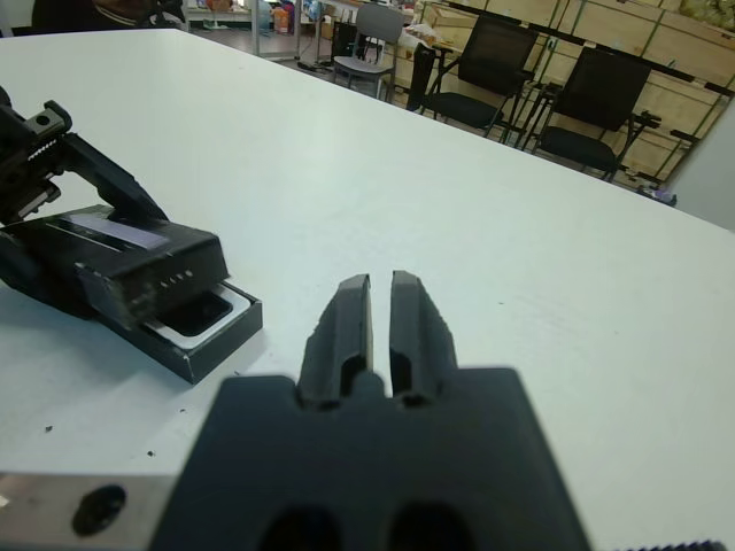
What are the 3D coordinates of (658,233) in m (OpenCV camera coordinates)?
(0.323, -0.071, 0.390)

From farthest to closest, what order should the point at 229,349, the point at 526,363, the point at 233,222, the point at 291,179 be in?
the point at 291,179
the point at 233,222
the point at 526,363
the point at 229,349

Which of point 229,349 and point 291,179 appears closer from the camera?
point 229,349

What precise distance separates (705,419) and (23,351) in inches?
13.91

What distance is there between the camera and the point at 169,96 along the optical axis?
41.8 cm

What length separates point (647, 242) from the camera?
36.4 centimetres

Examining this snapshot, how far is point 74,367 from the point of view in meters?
0.147

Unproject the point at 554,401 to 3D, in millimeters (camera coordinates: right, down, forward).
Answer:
(94, 57, 183)

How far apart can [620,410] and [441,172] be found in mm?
304

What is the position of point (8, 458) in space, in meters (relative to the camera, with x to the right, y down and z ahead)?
(-0.134, 0.059, 0.116)

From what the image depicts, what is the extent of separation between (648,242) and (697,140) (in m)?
2.214

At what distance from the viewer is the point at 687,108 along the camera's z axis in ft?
5.852

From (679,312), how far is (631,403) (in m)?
0.138

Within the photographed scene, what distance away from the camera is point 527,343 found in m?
0.212

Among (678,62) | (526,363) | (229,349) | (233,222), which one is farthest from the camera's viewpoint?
(678,62)

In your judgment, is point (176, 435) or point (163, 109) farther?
point (163, 109)

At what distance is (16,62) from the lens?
43.3 centimetres

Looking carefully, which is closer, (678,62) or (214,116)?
(214,116)

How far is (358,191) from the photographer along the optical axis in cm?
32.3

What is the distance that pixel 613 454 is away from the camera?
165 millimetres

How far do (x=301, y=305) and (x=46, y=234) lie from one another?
4.93 inches

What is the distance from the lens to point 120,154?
0.289 m

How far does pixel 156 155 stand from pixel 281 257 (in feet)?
0.590
